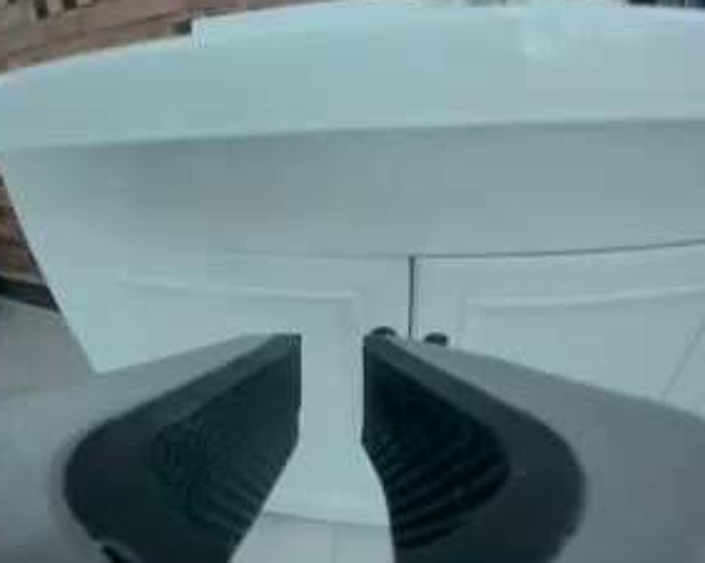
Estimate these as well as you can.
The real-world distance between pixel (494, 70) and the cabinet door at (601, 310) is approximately 21 cm.
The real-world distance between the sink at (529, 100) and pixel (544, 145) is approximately 6 cm.
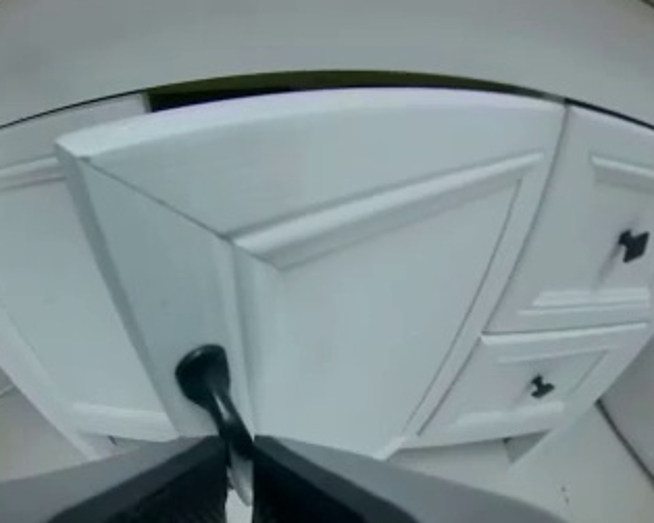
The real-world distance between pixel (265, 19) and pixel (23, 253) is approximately 28 cm.
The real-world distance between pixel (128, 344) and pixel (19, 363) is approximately 21 cm.
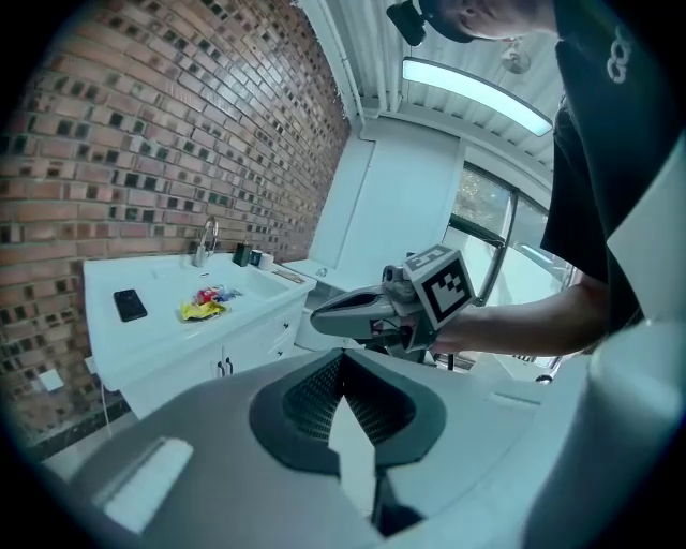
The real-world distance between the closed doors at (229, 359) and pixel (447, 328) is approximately 69 cm.
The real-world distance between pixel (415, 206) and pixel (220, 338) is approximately 186 cm.
